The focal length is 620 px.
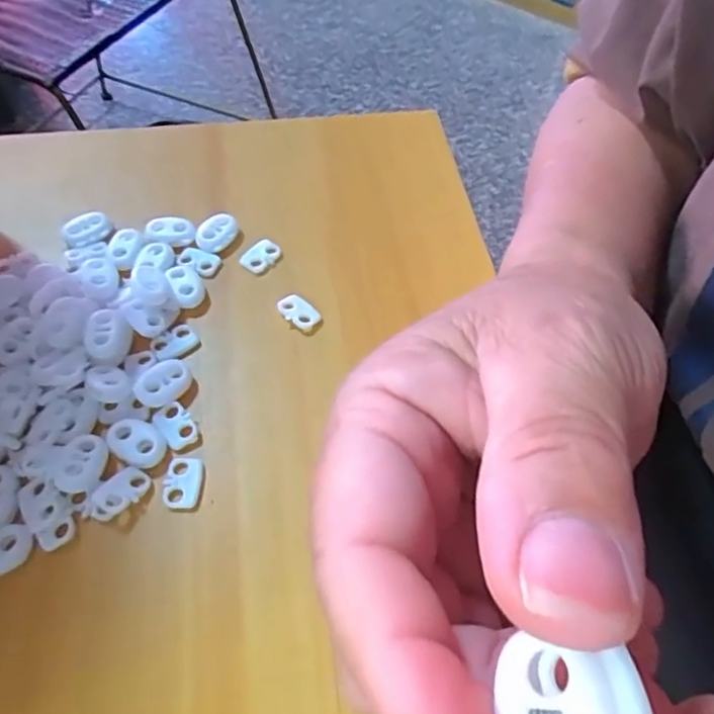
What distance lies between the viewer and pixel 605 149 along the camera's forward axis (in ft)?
0.793

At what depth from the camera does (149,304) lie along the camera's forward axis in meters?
0.249

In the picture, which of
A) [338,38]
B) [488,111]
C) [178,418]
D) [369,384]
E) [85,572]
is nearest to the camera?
[369,384]

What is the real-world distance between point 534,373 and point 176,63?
1525mm

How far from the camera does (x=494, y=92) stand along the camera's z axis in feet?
4.261

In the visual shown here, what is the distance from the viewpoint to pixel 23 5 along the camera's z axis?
0.859 meters

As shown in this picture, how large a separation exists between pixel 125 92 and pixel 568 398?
1.392m

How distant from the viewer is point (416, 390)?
0.119 meters

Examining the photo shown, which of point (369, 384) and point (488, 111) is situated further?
point (488, 111)

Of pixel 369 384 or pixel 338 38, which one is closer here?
pixel 369 384

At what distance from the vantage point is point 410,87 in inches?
52.62

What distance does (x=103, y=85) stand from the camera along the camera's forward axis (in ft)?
4.108

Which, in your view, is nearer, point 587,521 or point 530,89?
point 587,521

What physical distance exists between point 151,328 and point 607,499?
200 millimetres

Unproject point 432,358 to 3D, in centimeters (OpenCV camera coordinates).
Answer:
(1.5, 0.0, 12.3)

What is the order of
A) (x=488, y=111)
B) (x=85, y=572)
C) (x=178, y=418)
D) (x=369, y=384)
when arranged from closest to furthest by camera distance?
1. (x=369, y=384)
2. (x=85, y=572)
3. (x=178, y=418)
4. (x=488, y=111)

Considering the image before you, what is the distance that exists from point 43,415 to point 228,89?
1241 mm

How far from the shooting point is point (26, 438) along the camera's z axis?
219mm

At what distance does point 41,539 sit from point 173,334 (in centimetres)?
9.0

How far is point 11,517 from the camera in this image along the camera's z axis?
0.669ft

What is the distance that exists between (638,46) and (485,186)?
3.025 feet

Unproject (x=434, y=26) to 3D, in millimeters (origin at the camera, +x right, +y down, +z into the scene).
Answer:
(185, -788, 1475)

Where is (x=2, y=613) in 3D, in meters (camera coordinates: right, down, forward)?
(-0.110, 0.079, 0.191)
